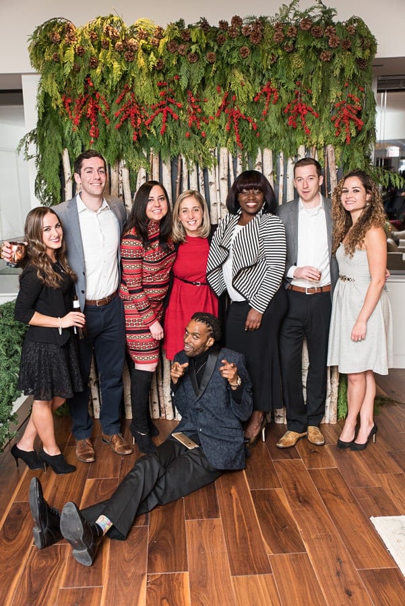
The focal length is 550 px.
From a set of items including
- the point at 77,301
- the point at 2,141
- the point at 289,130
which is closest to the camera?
the point at 77,301

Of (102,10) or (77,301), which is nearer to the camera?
(77,301)

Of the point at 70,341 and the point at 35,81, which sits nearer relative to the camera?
the point at 70,341

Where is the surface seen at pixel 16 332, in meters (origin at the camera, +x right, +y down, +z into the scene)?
(-1.07, 0.17, 3.16)

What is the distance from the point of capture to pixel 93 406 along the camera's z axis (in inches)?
162

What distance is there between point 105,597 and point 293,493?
119 cm

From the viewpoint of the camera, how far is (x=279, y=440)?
3635mm

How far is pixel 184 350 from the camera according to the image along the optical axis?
10.3 feet

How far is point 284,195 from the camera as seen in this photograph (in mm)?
3941

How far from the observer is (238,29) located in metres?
3.55

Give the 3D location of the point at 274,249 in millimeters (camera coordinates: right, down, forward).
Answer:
(437, -325, 3326)

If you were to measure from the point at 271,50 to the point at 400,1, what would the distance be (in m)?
1.15

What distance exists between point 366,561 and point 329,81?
9.44ft

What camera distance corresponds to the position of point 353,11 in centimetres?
394

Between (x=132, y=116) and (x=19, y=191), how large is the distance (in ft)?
5.06

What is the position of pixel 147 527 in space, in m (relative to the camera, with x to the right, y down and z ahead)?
(-0.27, 1.11, 2.72)

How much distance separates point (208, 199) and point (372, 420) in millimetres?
1904

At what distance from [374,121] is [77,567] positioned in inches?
126

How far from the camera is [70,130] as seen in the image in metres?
3.74

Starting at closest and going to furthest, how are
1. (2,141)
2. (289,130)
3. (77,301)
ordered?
(77,301) < (289,130) < (2,141)

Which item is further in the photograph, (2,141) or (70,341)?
(2,141)

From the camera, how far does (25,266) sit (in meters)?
3.08

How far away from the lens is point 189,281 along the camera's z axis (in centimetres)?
353
